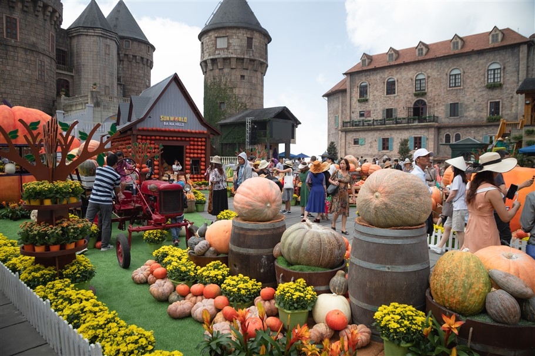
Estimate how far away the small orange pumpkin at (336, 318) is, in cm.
385.0
